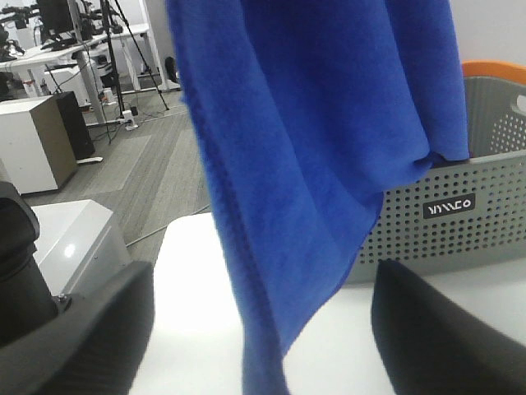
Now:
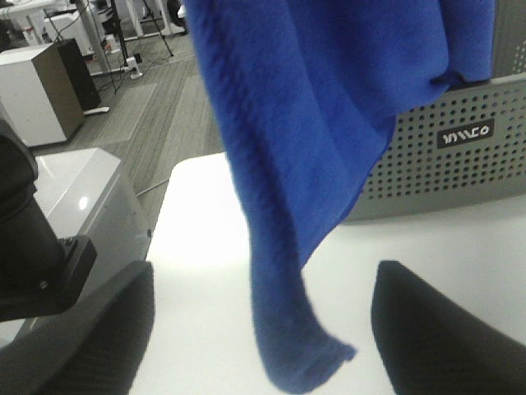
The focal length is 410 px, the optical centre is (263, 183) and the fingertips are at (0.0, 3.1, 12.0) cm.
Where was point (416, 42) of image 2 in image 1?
[400, 137]
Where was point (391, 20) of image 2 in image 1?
[376, 126]
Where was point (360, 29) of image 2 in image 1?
[349, 132]
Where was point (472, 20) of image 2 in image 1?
[448, 120]
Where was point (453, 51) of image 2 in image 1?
[433, 140]
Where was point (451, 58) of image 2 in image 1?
[432, 145]
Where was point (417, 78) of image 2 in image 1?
[401, 164]
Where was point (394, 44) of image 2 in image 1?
[379, 142]
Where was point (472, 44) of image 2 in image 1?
[450, 135]
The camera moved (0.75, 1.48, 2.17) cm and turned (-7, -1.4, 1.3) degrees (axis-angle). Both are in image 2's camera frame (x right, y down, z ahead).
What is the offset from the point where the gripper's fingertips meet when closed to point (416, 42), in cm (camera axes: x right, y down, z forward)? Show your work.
Same point in image 1: (400, 137)
Lens distortion: small
Without the rotation = (400, 137) rotated by (7, 1.4, -1.3) degrees = (413, 81)
Parallax in y = 81 - 42 = 39 px
Pixels from centre = 81 - 183 = -102 px
Depth = (focal length * move down - pixels from centre * move ahead) / parallax = (410 * 1.48 - (-102) * 2.17) / 39 = (606.8 - (-221.34)) / 39 = 828.14 / 39 = 21.2 cm
Right of the camera = (x - centre x) * depth / focal length = (416 - 263) * 21.2 / 410 = 7.9 cm
Down from the camera = (y - centre y) * depth / focal length = (42 - 183) * 21.2 / 410 = -7.3 cm
From the fingertips = (right, down, depth) - fingertips = (7.9, -7.3, 21.2) - (0.0, 3.1, 12.0) = (7.9, -10.4, 9.2) cm
Would closing now pinch that exact spot? no
